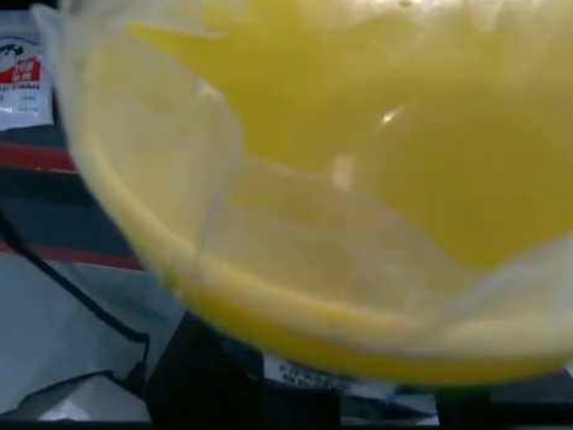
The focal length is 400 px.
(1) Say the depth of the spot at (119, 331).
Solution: 105.0 cm
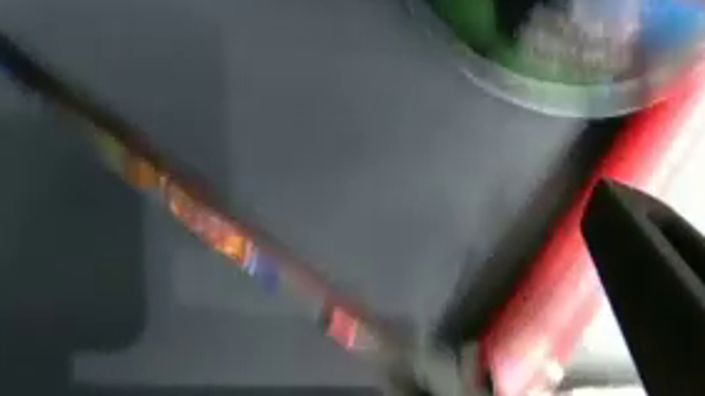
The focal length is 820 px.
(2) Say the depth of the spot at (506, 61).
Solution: 15.7 cm
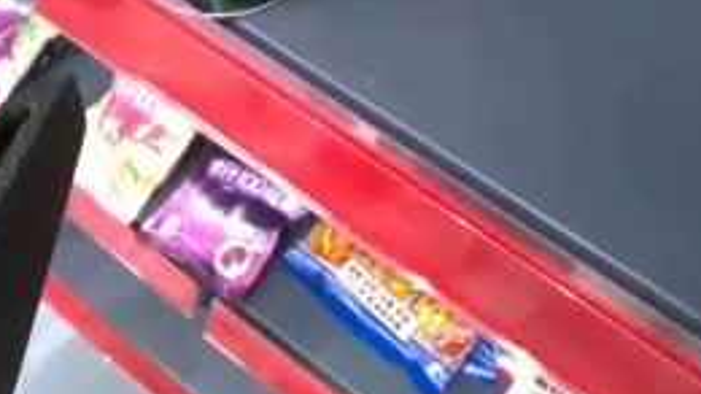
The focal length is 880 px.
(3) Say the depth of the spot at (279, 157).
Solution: 32.6 cm
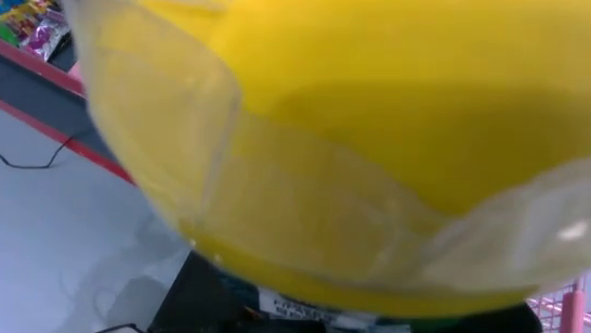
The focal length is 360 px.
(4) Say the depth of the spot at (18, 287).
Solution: 116.7 cm
